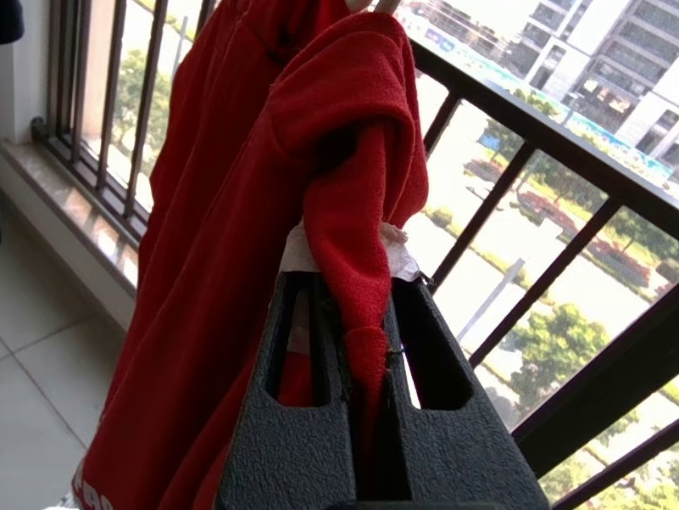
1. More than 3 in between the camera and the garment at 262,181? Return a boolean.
True
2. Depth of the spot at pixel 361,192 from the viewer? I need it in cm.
Roughly 12 cm.
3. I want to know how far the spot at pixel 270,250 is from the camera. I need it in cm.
It's 14 cm away.
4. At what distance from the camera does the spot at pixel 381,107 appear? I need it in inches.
5 in from the camera.
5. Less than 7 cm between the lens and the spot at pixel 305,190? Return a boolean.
False
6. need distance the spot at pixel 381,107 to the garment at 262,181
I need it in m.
About 0.03 m apart.
